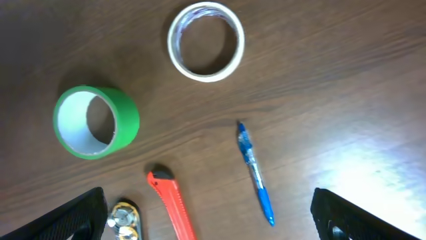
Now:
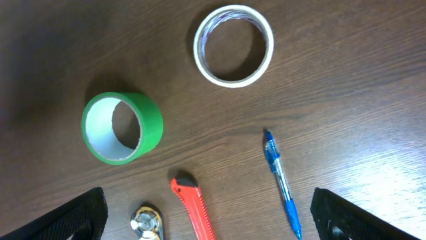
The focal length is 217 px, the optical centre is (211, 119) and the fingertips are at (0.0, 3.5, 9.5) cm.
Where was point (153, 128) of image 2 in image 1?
[129, 123]
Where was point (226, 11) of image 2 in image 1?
[199, 8]
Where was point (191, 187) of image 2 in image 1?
[168, 180]
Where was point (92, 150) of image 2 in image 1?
[65, 145]
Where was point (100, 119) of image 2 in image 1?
[74, 114]
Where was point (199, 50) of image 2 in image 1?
[173, 45]
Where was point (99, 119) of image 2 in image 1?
[72, 113]
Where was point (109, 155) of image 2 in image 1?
[83, 150]
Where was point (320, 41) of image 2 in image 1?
[287, 38]
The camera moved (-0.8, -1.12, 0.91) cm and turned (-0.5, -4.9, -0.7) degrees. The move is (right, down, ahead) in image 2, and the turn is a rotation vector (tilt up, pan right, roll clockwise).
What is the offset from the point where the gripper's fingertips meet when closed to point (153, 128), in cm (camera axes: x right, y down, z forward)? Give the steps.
Same point in image 1: (129, 123)
Lens distortion: small
Without the rotation = (129, 123) rotated by (0.5, 4.9, 0.7) degrees = (150, 120)
Disparity in y = 120 - 128 = -8 px, too small to triangulate
Estimated depth: about 27.4 cm
Right of the camera = (x - centre x) * depth / focal length = (153 - 211) * 27.4 / 217 = -7.3 cm
Down from the camera = (y - centre y) * depth / focal length = (128 - 119) * 27.4 / 217 = 1.1 cm
From the fingertips = (right, down, depth) - fingertips = (-7.3, 1.1, 27.4) - (0.0, 3.5, 9.5) = (-7.3, -2.4, 17.9) cm
If I closed now, would that point be between the fingertips? no
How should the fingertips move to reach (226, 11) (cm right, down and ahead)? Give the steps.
Same point in image 1: (199, 8)
Lens distortion: small
Without the rotation = (199, 8) rotated by (0.5, 4.9, 0.7) degrees = (219, 6)
Disparity in x = 219 - 226 = -7 px, too small to triangulate
Estimated depth: about 24.3 cm
Right of the camera = (x - centre x) * depth / focal length = (226 - 211) * 24.3 / 217 = 1.7 cm
Down from the camera = (y - centre y) * depth / focal length = (11 - 119) * 24.3 / 217 = -12.1 cm
From the fingertips = (right, down, depth) - fingertips = (1.7, -12.1, 24.3) - (0.0, 3.5, 9.5) = (1.7, -15.6, 14.8) cm
If I closed now, would that point be between the fingertips? no
